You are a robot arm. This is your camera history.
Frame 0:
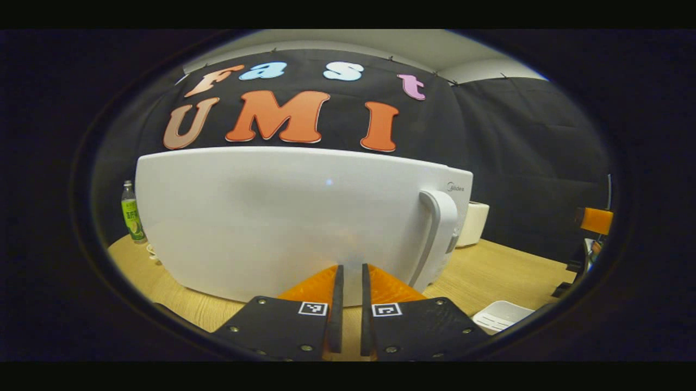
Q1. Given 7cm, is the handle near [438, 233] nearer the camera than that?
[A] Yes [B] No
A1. [B] No

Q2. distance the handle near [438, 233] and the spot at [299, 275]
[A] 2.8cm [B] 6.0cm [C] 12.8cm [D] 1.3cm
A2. [C] 12.8cm

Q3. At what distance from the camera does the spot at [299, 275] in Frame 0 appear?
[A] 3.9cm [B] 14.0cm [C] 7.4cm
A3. [B] 14.0cm

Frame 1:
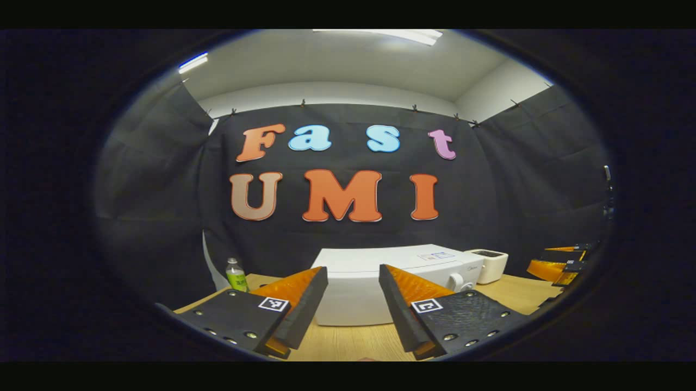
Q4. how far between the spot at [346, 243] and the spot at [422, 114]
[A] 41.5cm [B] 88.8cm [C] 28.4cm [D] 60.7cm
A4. [B] 88.8cm

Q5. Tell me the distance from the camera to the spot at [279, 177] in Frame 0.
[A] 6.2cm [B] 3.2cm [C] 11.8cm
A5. [C] 11.8cm

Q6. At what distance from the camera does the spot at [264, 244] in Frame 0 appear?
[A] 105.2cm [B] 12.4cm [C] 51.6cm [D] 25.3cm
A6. [B] 12.4cm

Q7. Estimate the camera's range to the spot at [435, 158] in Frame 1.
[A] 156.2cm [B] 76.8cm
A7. [B] 76.8cm

